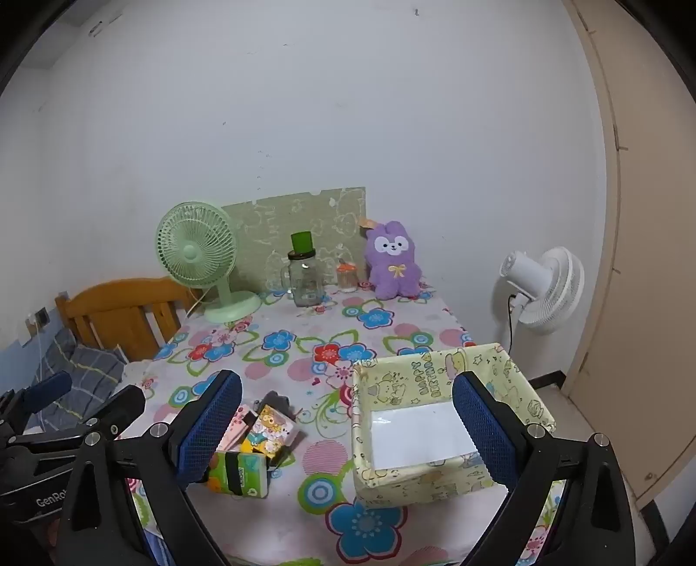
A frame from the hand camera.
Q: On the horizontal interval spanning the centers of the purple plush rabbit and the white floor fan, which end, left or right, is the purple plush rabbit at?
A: Left.
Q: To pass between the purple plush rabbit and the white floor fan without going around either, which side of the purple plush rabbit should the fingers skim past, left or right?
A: Right.
